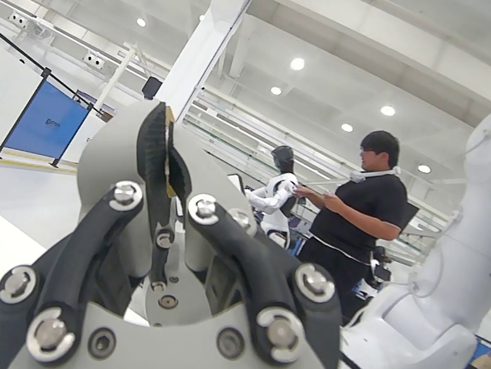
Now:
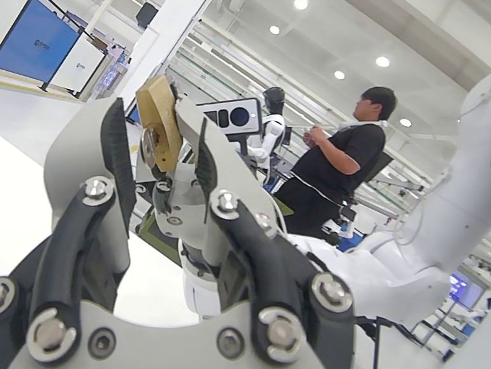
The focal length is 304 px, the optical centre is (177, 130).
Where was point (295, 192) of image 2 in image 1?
[317, 254]
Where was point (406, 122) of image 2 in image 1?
[424, 168]
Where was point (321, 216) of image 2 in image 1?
[351, 279]
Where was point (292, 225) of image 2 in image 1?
hidden
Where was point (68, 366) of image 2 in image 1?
on the gripper
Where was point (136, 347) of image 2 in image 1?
on the gripper
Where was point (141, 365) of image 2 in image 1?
on the gripper
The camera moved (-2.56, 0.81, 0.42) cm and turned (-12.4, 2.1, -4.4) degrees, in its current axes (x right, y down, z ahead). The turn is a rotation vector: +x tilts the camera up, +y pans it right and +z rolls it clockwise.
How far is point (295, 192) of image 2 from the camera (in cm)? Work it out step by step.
Match in image 1: (317, 254)
Lens distortion: small
With the camera's turn undone = (317, 254) rotated by (12.4, -2.1, 4.4) degrees = (289, 190)
Shift in x = 289 − 295 = -6 px, too small to triangulate
Depth ≈ 177.3 cm
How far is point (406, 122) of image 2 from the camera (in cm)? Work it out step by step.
Match in image 1: (424, 168)
Lens distortion: too large to triangulate
Depth ≈ 654.3 cm
